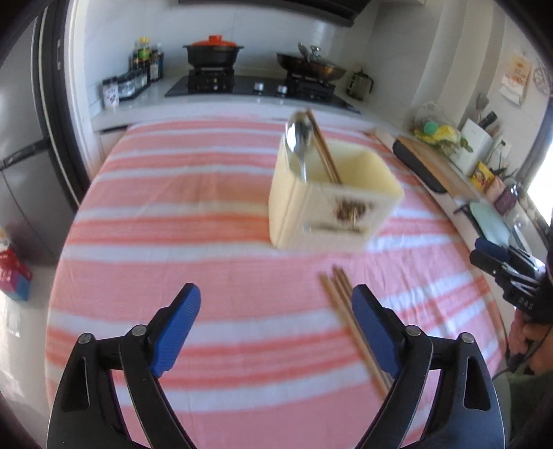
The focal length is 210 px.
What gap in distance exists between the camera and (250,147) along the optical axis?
1.566ft

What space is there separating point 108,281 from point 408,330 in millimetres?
315

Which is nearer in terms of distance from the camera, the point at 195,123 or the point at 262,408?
the point at 262,408

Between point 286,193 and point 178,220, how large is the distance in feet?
0.57

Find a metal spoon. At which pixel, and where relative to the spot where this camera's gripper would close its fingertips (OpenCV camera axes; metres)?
(297, 138), offset (0.032, -0.161, 0.149)

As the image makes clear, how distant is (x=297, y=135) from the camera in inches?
10.95

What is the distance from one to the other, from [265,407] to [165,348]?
0.18 meters

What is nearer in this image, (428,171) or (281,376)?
(281,376)

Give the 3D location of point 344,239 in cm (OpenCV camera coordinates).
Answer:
(9.6, 1.5, 28.6)

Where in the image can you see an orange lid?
[215, 43]

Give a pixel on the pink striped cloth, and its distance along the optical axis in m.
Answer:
(207, 242), 0.289 m

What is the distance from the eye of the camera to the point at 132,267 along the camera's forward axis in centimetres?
23.8

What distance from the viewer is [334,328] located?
9.45 inches

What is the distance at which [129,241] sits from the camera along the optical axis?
0.851ft

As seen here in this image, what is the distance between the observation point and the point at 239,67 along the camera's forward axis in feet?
2.91

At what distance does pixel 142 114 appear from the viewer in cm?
48.4

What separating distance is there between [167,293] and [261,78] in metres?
1.02

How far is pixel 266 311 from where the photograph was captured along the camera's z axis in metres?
0.24

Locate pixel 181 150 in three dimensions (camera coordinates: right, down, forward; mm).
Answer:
(-211, -177, 427)

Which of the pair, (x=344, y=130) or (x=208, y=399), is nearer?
(x=208, y=399)

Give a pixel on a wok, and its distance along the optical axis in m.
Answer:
(311, 67), 0.642 m

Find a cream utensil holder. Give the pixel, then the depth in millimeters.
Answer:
(332, 207), 237 millimeters
